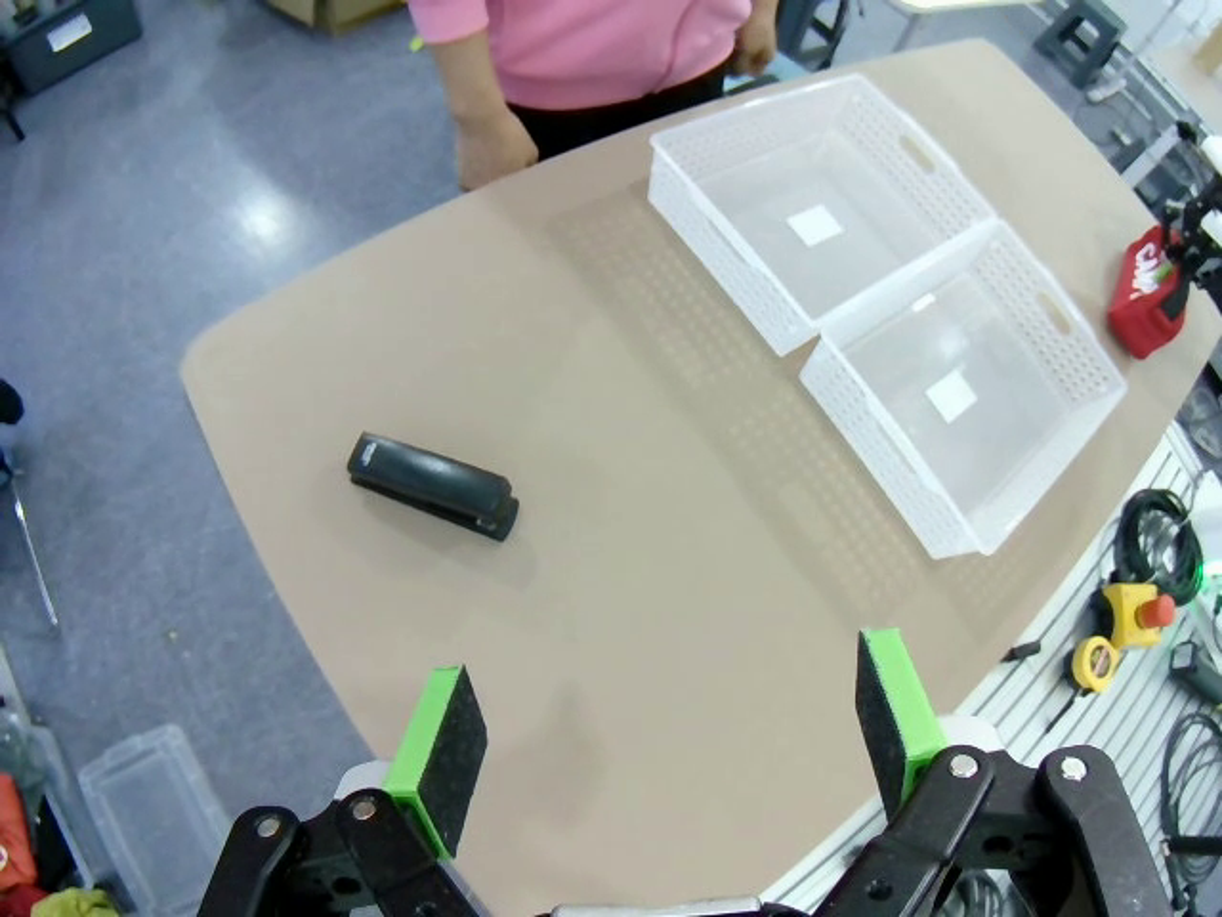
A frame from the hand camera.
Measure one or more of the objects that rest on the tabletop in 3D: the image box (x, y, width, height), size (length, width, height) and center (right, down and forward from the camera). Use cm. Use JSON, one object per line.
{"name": "black stapler", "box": [348, 432, 171, 109], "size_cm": [11.8, 3.6, 5.8], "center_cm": [-12.1, 2.1, 45.7]}

